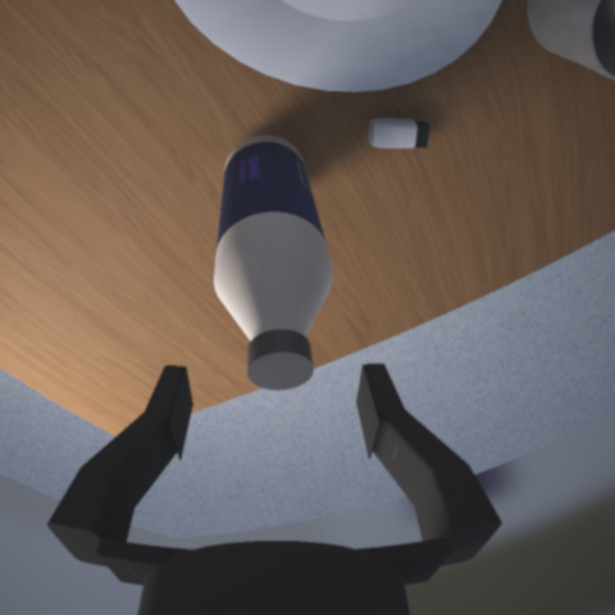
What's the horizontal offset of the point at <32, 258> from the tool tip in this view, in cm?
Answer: Roughly 25.3 cm left for the point at <32, 258>.
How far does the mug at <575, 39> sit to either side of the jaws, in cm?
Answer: Something like 21.0 cm right.
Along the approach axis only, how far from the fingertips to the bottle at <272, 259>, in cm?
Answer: Close to 4.5 cm.
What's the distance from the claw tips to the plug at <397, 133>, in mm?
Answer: Distance is 221 mm.
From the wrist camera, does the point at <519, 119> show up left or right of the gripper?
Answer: Looks like right.
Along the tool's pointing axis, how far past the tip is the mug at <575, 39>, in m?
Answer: 0.109 m from the fingertips.
